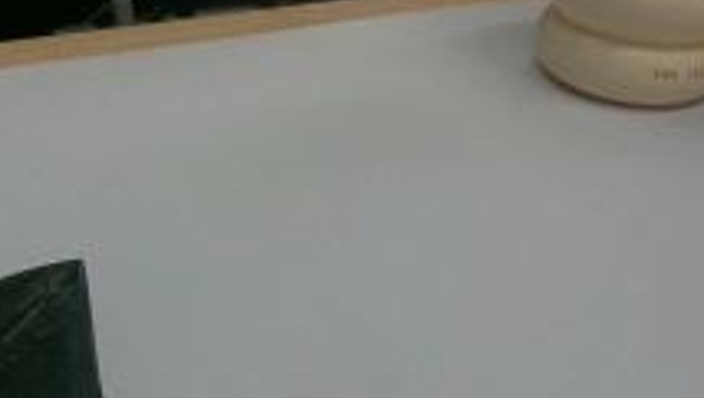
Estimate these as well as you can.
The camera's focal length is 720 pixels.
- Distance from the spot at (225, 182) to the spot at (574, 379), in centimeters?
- approx. 16.1 centimeters
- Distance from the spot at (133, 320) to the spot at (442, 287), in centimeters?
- approx. 10.2 centimeters
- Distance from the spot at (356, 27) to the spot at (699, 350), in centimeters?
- approx. 30.1 centimeters
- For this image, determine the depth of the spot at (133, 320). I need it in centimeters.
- approx. 22.8 centimeters
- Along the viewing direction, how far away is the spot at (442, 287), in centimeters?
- approx. 24.3 centimeters
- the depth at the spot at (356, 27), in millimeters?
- approx. 455 millimeters
